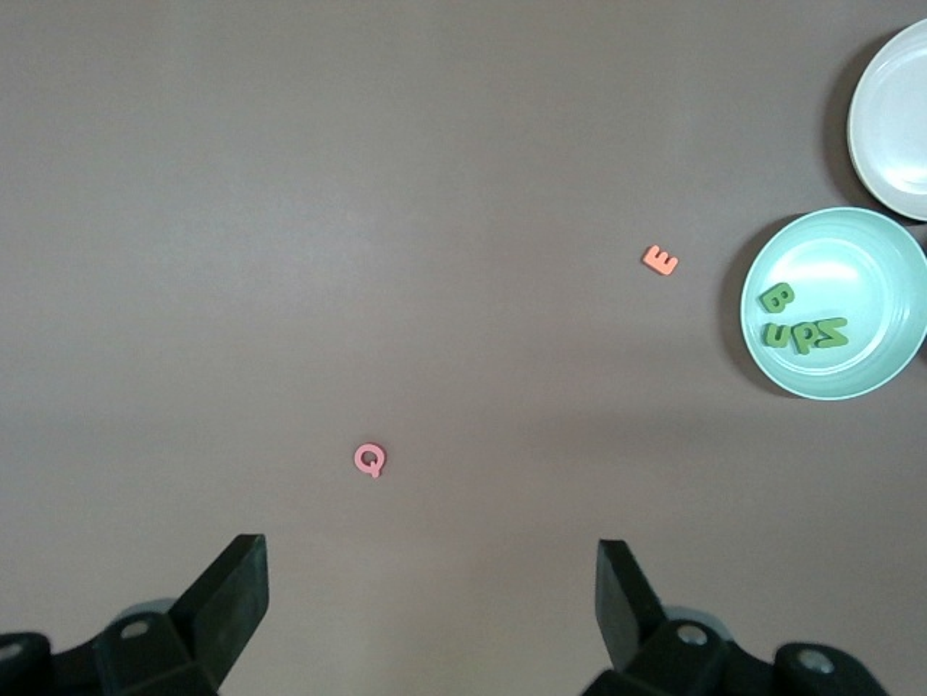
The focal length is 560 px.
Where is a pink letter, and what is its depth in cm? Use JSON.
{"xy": [370, 461], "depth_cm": 62.3}
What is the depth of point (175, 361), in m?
0.613
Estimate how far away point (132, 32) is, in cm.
57.1
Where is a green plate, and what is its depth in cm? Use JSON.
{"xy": [853, 274], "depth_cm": 59.1}
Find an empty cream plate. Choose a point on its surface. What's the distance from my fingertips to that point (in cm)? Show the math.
Where the fingertips would meet: at (432, 566), depth ≈ 16.4 cm
Empty cream plate: at (897, 116), depth ≈ 57.1 cm
Ahead = object depth − fingertip depth = 57.1 − 16.4 = 40.7 cm
Right of the fingertips ≈ 45.0 cm
Down from the fingertips ≈ -30.5 cm
Straight-line distance = √(ahead² + right² + down²) = √(40.7² + 45.0² + (-30.5)²) = 67.9 cm
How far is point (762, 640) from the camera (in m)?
0.648
